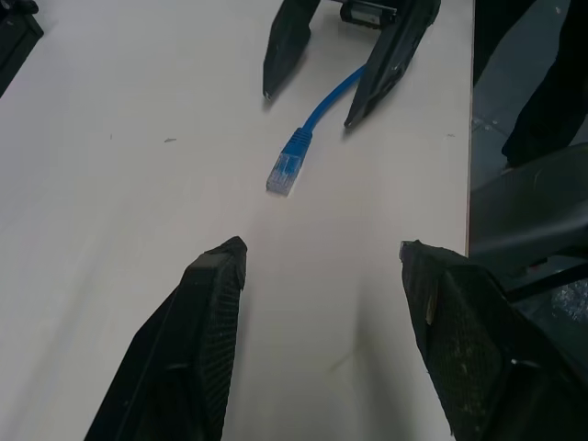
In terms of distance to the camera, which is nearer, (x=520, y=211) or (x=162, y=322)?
(x=162, y=322)

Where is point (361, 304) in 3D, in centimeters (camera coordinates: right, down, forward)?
(2.9, 3.5, 15.4)

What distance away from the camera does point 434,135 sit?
0.649ft

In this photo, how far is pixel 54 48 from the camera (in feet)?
0.876

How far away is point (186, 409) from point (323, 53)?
0.756 feet

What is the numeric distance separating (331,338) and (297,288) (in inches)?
1.02

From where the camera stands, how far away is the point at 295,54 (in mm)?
213

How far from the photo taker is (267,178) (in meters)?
0.190

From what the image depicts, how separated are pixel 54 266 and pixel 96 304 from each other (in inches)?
1.28

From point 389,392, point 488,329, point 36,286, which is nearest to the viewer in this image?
point 488,329

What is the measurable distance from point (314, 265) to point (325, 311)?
2.2 centimetres

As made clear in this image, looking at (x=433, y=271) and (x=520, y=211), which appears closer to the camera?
(x=433, y=271)

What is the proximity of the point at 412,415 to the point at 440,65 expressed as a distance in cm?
20.0

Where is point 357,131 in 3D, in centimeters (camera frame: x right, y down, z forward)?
(3.5, -5.1, 20.2)

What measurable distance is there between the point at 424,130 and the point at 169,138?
0.145 m

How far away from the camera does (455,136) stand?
197mm

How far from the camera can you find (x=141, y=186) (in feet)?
0.633

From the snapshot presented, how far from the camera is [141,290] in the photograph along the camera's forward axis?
6.43 inches

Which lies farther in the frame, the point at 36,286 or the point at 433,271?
the point at 36,286

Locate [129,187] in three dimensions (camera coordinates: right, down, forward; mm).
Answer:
(-88, -19, 193)

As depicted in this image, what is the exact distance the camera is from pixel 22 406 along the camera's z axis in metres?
0.141

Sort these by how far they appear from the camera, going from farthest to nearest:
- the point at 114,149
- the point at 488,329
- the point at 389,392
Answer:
the point at 114,149 → the point at 389,392 → the point at 488,329

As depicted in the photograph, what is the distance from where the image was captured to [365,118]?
0.678 ft
